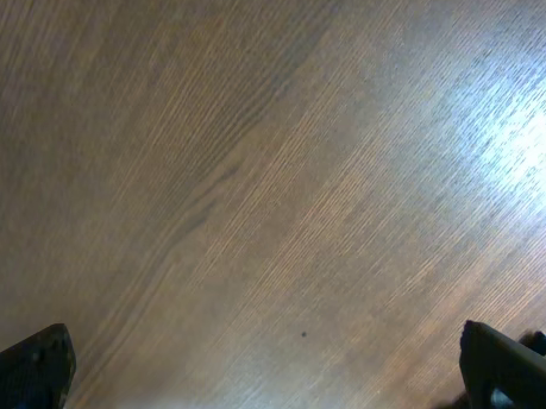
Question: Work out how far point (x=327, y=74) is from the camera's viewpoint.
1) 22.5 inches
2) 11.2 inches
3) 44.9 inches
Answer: 2

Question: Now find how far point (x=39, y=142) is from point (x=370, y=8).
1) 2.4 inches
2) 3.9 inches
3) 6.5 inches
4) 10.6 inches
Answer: 4

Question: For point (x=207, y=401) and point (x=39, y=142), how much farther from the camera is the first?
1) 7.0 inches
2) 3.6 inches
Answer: 2

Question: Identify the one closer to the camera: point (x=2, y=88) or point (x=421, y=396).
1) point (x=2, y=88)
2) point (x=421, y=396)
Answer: 1

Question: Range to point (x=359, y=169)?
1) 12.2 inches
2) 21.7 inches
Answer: 1

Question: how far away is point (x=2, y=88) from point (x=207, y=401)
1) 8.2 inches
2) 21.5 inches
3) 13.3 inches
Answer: 3

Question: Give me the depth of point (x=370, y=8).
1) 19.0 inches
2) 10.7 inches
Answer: 2

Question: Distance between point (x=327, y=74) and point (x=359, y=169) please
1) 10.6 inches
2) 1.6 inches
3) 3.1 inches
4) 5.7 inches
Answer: 3

